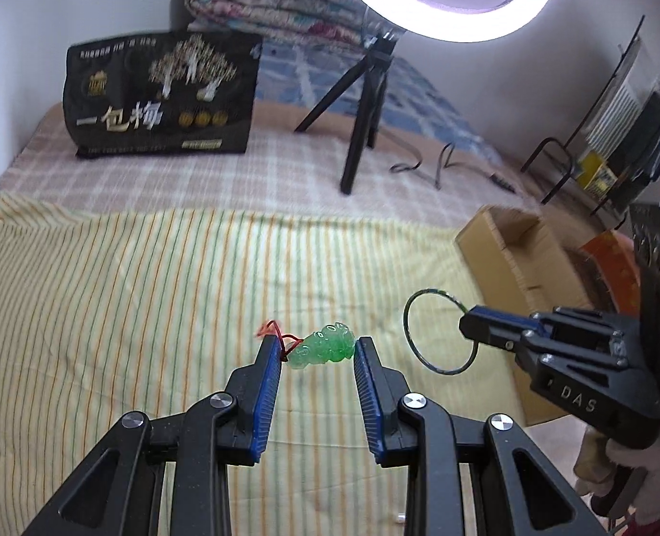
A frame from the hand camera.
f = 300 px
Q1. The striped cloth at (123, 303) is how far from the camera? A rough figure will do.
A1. Approximately 19 centimeters.

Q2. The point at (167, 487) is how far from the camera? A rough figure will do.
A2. Approximately 13 centimeters.

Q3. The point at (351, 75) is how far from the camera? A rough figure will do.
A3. Approximately 31 centimeters.

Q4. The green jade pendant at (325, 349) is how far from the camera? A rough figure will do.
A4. Approximately 12 centimeters.

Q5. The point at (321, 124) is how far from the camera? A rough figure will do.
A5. Approximately 43 centimeters.

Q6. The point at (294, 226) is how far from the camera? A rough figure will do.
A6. Approximately 29 centimeters.

